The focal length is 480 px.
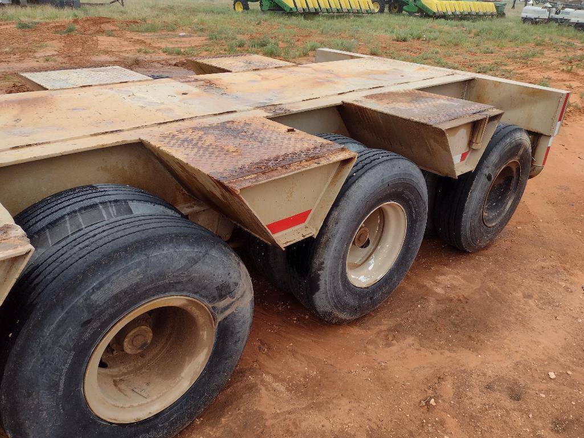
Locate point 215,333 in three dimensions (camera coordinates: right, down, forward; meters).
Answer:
(-0.38, 0.56, 2.36)

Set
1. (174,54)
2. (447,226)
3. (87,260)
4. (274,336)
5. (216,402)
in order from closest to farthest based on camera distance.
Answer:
(87,260) < (216,402) < (274,336) < (447,226) < (174,54)

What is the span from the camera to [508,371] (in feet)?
10.2

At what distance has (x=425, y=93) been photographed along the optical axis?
3.77 metres

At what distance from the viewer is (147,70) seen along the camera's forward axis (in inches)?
451

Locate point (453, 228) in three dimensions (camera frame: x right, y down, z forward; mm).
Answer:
(1399, 79, 4164)

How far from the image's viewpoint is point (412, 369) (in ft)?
10.1

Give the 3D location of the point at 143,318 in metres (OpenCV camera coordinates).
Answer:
(-0.74, 0.50, 2.40)

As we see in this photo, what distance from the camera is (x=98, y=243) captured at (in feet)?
6.39

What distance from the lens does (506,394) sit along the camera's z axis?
292 cm

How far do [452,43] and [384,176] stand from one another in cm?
1678

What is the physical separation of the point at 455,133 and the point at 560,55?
16.2m

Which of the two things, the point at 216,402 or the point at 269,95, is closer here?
the point at 216,402

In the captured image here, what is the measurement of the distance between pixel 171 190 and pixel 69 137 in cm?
60

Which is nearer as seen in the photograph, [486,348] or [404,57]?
[486,348]

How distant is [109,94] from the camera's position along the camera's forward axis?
328 cm

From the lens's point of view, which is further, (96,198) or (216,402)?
(216,402)

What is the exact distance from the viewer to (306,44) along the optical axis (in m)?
16.0

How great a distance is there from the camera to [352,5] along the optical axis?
25.2 meters

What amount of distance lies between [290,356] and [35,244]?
5.63 ft

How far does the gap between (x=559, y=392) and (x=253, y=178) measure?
238 cm

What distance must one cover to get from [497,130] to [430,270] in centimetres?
131

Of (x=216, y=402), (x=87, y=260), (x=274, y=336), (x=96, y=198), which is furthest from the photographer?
(x=274, y=336)
